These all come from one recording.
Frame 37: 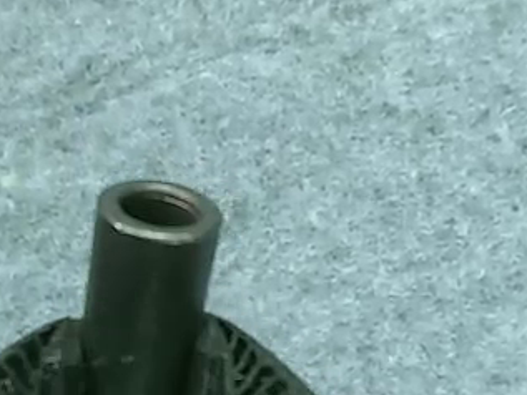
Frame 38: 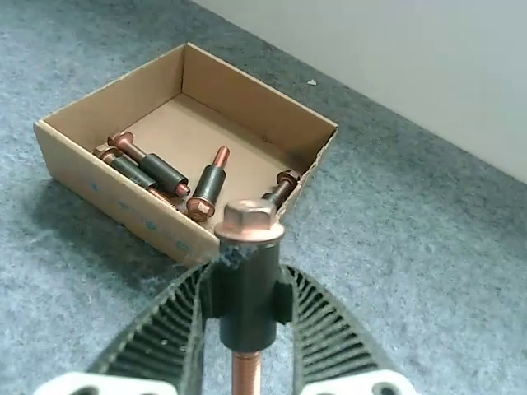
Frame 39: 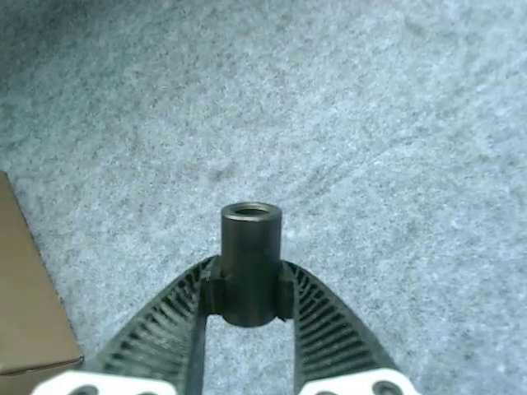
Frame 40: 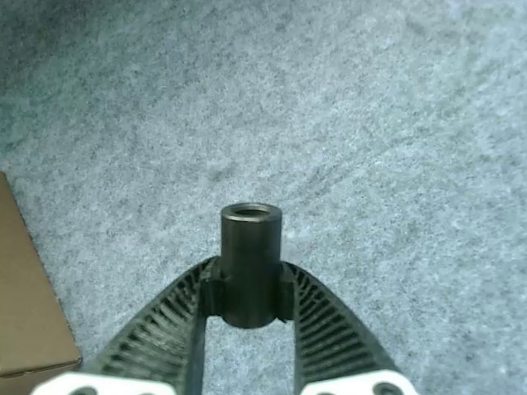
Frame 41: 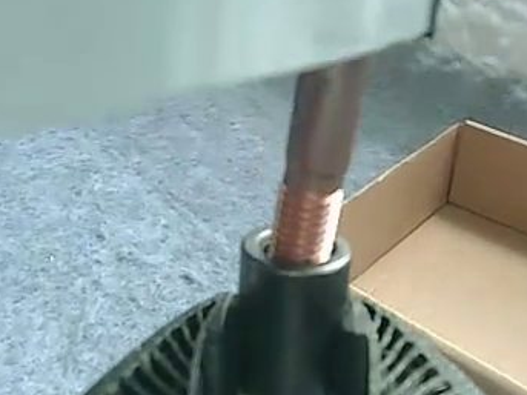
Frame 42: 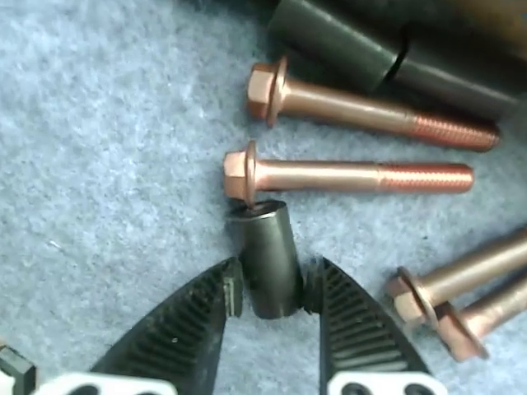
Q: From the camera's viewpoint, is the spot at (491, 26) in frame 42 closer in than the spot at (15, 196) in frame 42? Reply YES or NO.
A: YES
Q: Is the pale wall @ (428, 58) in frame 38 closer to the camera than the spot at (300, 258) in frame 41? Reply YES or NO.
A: NO
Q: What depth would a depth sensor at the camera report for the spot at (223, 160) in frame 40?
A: 20.7 centimeters
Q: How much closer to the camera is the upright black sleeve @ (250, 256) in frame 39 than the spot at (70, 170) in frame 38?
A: 13.3 centimeters
